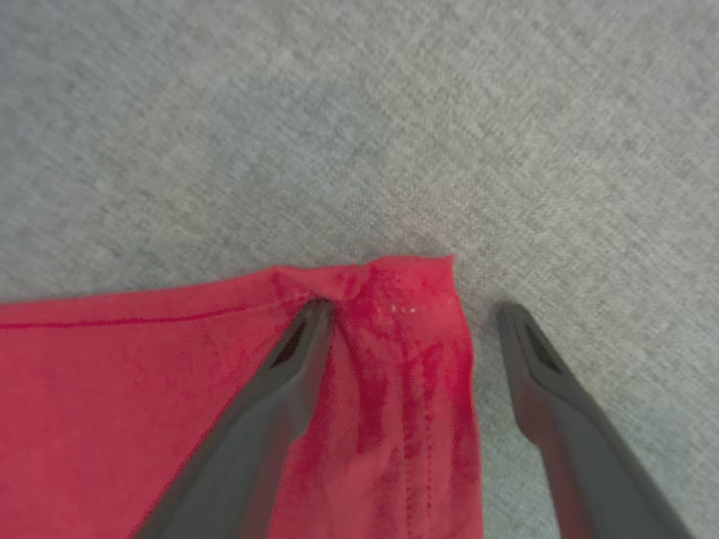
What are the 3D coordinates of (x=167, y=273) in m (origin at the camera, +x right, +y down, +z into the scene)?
(-0.041, 0.001, 0.094)

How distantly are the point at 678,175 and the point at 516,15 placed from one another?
0.154ft

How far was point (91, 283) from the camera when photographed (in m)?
0.10

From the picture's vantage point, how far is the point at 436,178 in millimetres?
87

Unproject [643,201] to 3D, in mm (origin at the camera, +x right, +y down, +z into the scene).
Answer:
(60, -14, 84)

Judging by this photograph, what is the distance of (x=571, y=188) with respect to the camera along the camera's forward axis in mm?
85

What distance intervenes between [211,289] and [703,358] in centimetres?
11.0

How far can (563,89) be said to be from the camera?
8.2cm

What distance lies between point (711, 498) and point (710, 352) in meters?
0.04

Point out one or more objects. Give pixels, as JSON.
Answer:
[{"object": "garment", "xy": [20, 413]}]

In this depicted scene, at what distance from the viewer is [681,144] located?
0.267 feet

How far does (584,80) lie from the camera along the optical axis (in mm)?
81

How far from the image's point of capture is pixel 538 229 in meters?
0.09

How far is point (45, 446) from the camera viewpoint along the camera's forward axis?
0.327 ft

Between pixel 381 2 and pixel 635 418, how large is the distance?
0.10m
